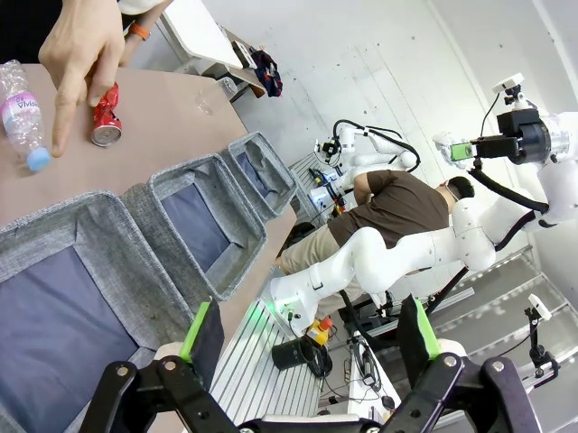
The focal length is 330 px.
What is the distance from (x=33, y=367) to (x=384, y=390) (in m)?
1.382

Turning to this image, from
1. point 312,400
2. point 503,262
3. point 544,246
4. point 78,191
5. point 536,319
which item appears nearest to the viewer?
point 78,191

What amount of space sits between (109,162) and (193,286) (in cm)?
25.0

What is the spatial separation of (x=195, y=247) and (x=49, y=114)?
0.355m

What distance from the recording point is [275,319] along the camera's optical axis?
101.8cm

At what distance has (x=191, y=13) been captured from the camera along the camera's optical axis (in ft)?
3.966

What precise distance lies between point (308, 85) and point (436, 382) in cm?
363.0

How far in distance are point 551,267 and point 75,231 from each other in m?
4.010

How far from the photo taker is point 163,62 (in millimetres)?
1320

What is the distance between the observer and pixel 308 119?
11.466ft

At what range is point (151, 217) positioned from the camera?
0.438 meters

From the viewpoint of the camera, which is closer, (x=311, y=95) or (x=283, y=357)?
(x=283, y=357)

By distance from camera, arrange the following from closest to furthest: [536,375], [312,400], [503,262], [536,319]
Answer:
[536,319], [536,375], [312,400], [503,262]

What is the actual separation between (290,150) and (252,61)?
1586 mm

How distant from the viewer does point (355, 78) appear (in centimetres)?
326.7

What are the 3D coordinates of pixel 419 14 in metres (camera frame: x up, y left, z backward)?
(2.248, -1.387, -2.887)

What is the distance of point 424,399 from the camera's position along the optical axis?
79 millimetres

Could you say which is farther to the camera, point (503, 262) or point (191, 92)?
point (503, 262)

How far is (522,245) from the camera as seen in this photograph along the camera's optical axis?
342.1 centimetres

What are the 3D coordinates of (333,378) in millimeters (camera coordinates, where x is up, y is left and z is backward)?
(-587, -155, -1122)

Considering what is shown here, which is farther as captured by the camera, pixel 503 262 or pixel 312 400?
pixel 503 262

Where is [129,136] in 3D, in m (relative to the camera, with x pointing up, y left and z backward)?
(0.159, 0.305, -0.551)

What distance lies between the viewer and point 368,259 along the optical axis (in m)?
0.916
